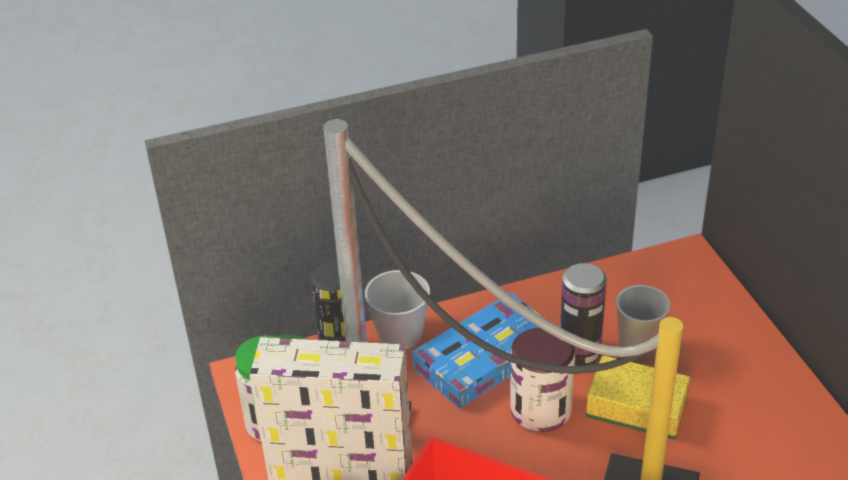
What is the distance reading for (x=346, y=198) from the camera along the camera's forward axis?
1.292 meters

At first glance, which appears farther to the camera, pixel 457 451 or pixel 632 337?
pixel 632 337

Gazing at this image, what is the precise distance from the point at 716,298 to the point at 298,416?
0.624m

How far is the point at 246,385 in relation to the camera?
4.761 ft

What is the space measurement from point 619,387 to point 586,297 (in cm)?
11.5

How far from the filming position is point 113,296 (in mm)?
2843

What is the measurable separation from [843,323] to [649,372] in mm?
234

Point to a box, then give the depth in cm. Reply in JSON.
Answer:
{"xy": [332, 409], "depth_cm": 134.5}

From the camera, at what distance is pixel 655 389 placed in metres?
1.329

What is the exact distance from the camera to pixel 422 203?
185.0 centimetres

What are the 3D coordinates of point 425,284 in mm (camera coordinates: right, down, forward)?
(2, 57, 1608)

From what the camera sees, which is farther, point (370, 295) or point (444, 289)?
point (444, 289)

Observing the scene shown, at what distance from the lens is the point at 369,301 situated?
1587 mm

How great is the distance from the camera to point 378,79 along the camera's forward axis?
11.406 feet

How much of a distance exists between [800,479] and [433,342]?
46.5cm

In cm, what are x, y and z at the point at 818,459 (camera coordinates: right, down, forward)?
(45.8, 25.5, 146.8)

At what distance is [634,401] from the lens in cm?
149.3

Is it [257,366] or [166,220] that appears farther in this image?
[166,220]
